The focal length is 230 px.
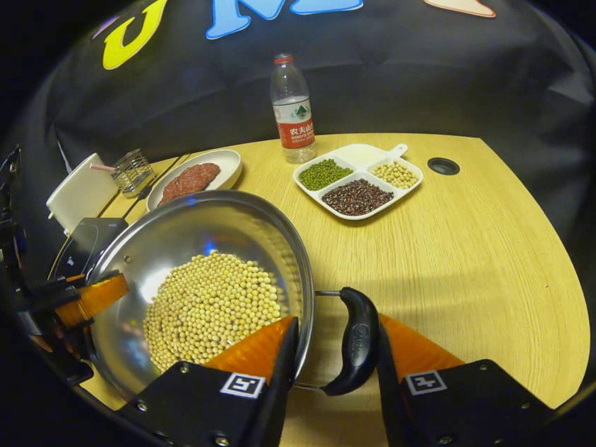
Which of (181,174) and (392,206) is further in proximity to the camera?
(181,174)

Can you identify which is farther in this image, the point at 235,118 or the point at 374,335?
the point at 235,118

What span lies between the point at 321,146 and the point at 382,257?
0.300 m

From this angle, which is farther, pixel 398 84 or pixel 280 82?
pixel 398 84

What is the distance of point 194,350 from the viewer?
0.547ft

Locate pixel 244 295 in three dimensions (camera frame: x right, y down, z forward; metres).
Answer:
(-0.053, 0.077, 0.204)

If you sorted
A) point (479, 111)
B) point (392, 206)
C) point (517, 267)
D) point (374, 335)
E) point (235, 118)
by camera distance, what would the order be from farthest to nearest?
point (235, 118) → point (479, 111) → point (392, 206) → point (517, 267) → point (374, 335)

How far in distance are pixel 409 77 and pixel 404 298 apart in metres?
0.433

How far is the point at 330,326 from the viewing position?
17.8cm

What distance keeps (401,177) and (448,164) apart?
108 mm

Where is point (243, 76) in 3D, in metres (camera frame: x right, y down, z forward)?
(-0.132, -0.357, 0.386)

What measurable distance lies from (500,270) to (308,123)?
360 mm

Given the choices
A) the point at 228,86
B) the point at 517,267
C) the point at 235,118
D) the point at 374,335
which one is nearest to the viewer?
the point at 374,335

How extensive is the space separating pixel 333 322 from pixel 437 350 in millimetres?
109

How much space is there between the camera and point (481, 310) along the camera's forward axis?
13.9 cm

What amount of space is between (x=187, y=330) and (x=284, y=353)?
0.470ft

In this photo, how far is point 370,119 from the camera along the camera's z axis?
40.7cm

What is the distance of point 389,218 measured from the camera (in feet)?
0.816

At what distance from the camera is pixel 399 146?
322 millimetres

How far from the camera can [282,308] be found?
0.183 meters

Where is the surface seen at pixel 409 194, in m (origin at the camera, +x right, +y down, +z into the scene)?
(0.145, -0.044, 0.270)

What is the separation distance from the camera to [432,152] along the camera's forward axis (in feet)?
1.094

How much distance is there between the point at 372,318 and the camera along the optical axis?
11.6 centimetres
